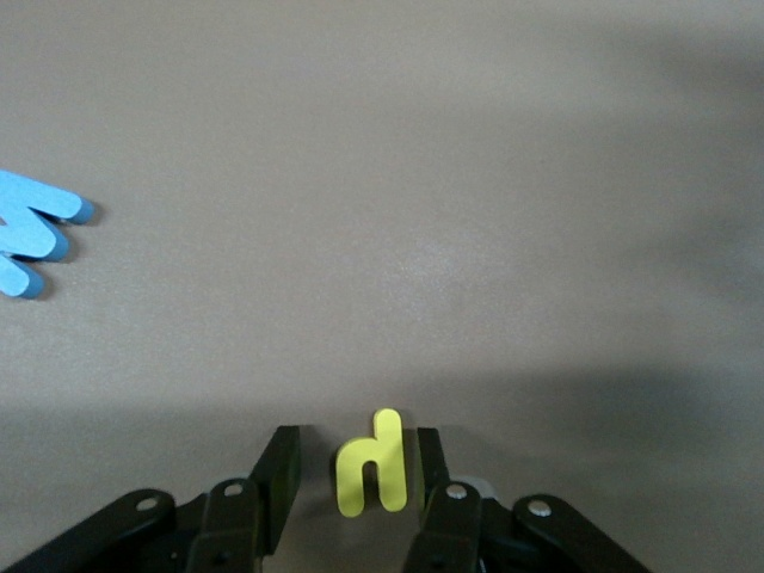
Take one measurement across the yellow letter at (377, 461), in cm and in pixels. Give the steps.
True size ≈ 2.2 cm
Opposite edges: (336, 465), (404, 460)
Size in pixels = √((404 - 336)² + (465 - 460)²) = 68 px
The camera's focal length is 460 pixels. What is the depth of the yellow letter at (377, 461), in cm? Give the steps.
Depth = focal length · true size / size in pixels = 460 · 2.2 / 68 = 14.9 cm
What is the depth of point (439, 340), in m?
0.171
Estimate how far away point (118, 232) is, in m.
0.160
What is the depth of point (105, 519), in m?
0.101
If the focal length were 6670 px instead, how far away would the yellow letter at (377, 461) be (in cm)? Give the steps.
Depth = focal length · true size / size in pixels = 6670 · 2.2 / 68 = 215.8 cm
